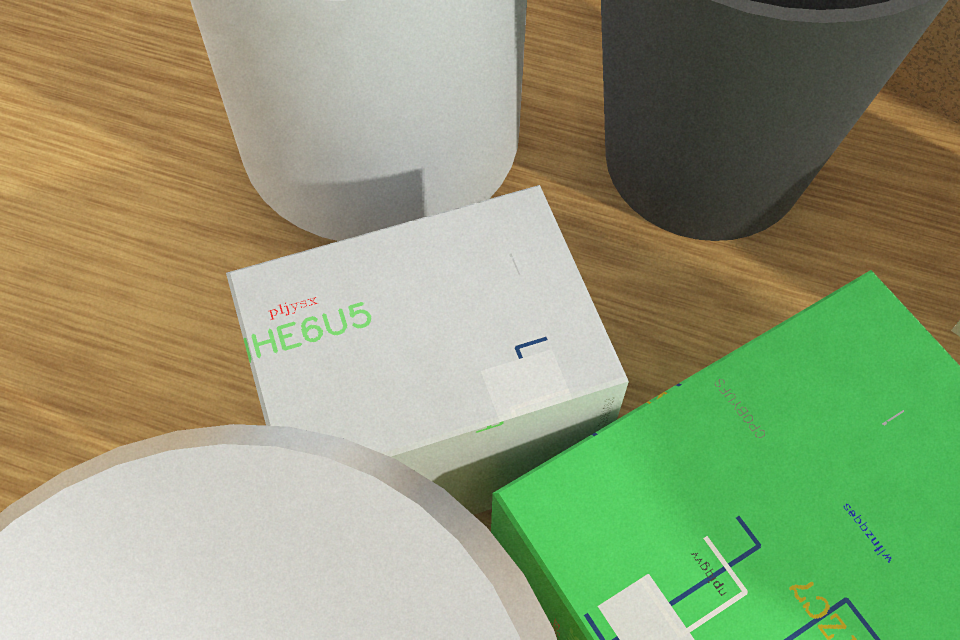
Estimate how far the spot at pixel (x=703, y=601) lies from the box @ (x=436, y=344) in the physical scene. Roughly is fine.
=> approximately 6 centimetres
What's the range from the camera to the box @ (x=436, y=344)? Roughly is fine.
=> approximately 19 centimetres
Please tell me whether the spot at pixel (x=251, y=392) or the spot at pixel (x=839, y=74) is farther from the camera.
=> the spot at pixel (x=251, y=392)
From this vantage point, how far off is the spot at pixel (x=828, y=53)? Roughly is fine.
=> approximately 18 centimetres
